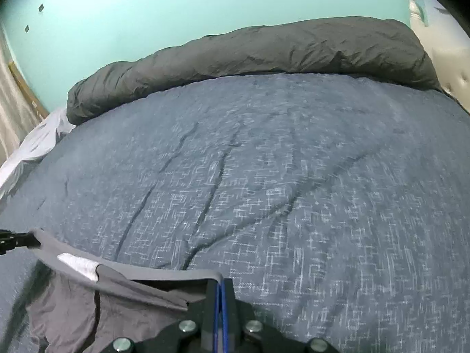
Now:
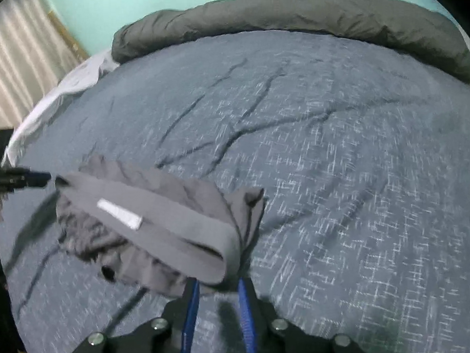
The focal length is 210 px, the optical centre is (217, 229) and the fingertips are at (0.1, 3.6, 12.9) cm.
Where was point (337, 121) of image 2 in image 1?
[302, 211]
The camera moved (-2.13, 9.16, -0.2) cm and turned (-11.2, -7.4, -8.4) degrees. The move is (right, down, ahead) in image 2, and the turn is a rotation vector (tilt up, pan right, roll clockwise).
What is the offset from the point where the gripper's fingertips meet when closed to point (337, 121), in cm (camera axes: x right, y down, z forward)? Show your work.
Match in image 1: (302, 211)
Lens distortion: too large to triangulate
Depth: about 20.9 cm
Right of the camera: about 15.4 cm
Down from the camera: about -13.8 cm
From the fingertips = (right, down, depth) - fingertips = (15.4, -13.8, 20.9) - (0.1, 3.6, 12.9) = (15.3, -17.4, 8.0) cm
Between the fingers? no
